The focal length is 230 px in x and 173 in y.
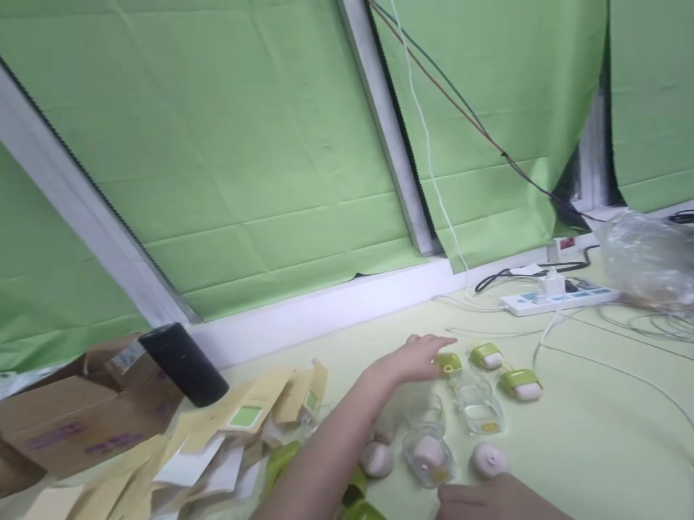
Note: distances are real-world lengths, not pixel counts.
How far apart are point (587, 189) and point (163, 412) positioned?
1495 millimetres

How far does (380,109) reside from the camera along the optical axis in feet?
1.91

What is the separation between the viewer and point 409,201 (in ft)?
2.21

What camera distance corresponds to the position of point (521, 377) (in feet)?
1.04

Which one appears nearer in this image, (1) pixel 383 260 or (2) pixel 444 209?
(2) pixel 444 209

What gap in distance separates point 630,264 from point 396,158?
595mm

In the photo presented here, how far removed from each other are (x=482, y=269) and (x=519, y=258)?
15.8cm

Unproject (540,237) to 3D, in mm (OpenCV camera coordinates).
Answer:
(630, -97, 697)

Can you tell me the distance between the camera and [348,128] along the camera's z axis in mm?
611

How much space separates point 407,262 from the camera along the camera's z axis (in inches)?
27.80

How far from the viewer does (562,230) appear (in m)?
0.68

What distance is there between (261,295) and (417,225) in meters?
0.54

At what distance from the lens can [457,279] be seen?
0.68 meters

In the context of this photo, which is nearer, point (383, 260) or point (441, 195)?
point (441, 195)

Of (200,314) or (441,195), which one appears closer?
(441,195)

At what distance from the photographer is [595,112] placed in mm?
679

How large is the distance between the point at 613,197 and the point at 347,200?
40.89 inches

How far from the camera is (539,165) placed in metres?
0.71

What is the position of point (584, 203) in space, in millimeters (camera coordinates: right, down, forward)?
(930, -294, 823)

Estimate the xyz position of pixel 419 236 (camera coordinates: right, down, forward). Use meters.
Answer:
(0.231, -0.099, 0.710)

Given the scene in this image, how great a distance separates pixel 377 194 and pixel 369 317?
19.25 inches
